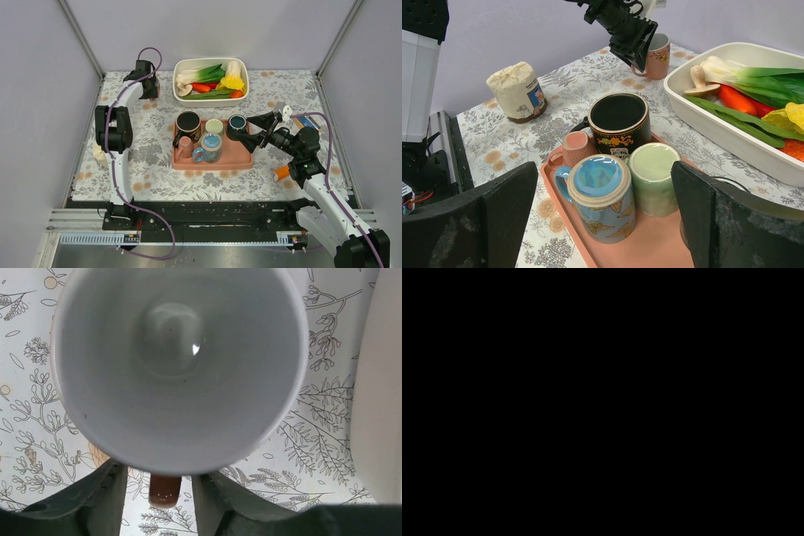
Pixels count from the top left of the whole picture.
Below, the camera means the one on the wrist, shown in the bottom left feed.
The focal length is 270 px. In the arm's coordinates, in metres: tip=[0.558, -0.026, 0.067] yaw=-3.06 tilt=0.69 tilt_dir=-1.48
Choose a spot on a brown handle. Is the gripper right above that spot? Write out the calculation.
Brown handle: pixel (165, 493)
Spot straight below the gripper: (159, 435)
Error right in the image ≈ 0.004 m
Error up in the image ≈ -0.011 m
Image right, in the arm's axes = (cos(yaw), sin(yaw)) = (cos(-3.06), sin(-3.06)) = (-0.997, -0.082)
Image up, in the arm's axes = (-sin(yaw), cos(yaw)) = (0.082, -0.997)
Move = error right * image right + error up * image up = 0.004 * (-0.997, -0.082) + (-0.011) * (0.082, -0.997) = (-0.005, 0.011) m
New position = tip + move = (0.558, -0.026) + (-0.005, 0.011) = (0.553, -0.015) m
Distance to move = sqrt((-0.005)^2 + 0.011^2) = 0.012 m
Lined up (within 0.02 m)? 0.012 < 0.02, so yes
